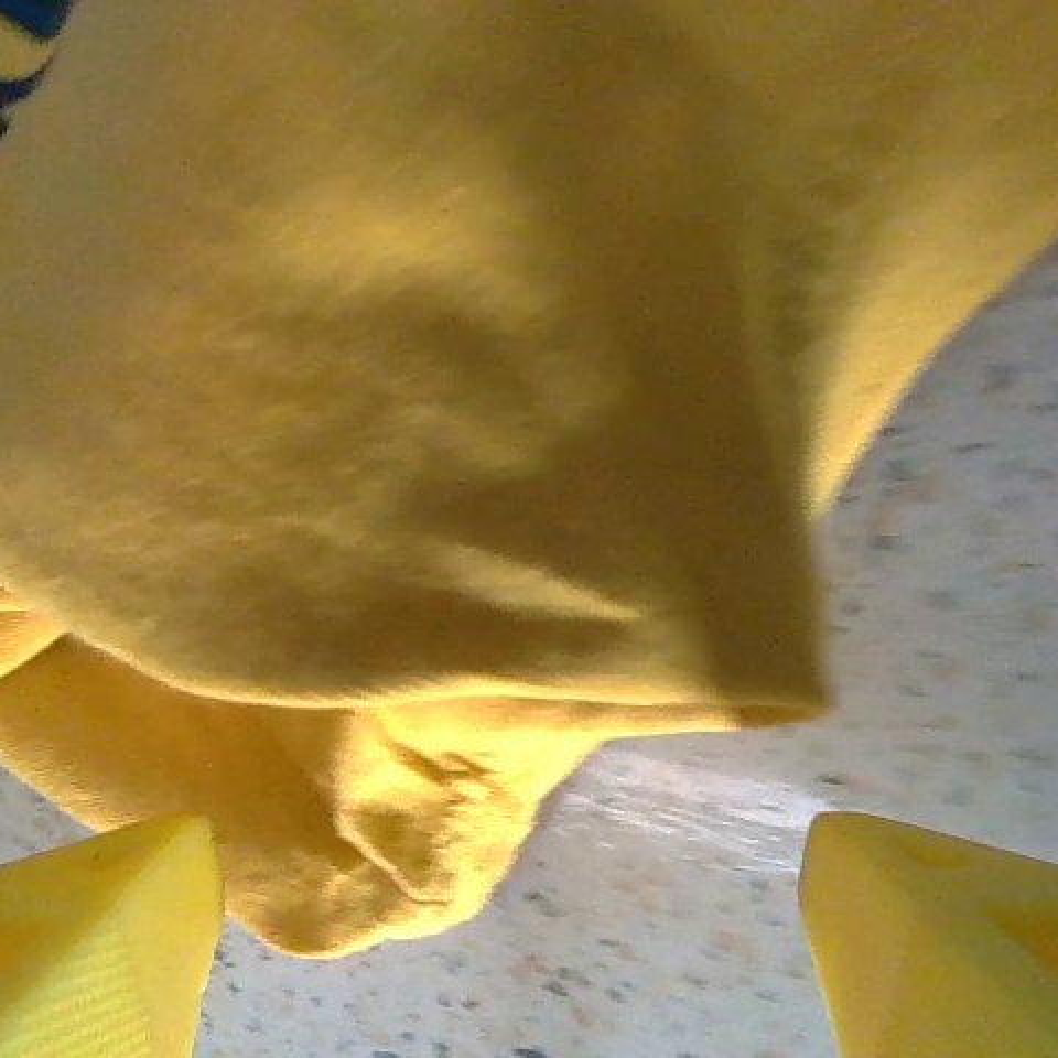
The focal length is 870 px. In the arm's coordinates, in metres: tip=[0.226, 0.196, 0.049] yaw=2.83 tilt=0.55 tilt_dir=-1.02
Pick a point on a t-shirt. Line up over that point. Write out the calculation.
T-shirt: at (333, 408)
Where the gripper would land: (620, 741)
Offset right in the picture ≈ -0.022 m
Offset up in the picture ≈ 0.049 m
Picture right, in the arm's axes = (cos(yaw), sin(yaw)) = (cos(2.83), sin(2.83)) = (-0.952, 0.307)
Picture up, in the arm's axes = (-sin(yaw), cos(yaw)) = (-0.307, -0.952)
Move = offset right × picture right + offset up × picture up = -0.022 × (-0.952, 0.307) + 0.049 × (-0.307, -0.952) = (0.006, -0.053) m
Target = tip + move = (0.226, 0.196) + (0.006, -0.053) = (0.232, 0.143) m
Distance to move = √(0.006² + (-0.053)²) = 0.053 m
Already lined up (within 0.02 m)? 0.053 ≥ 0.02, so no
